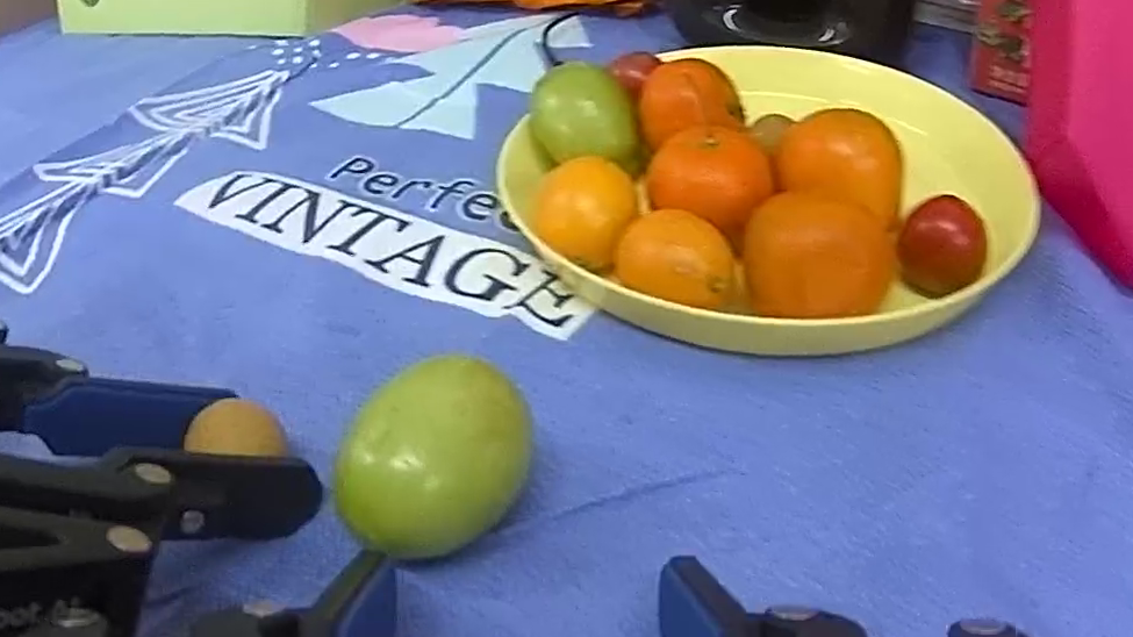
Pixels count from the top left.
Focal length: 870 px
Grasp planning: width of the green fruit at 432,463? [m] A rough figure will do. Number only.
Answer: 0.04
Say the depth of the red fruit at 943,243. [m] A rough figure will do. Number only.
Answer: 0.23
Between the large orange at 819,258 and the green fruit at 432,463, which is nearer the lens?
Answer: green fruit
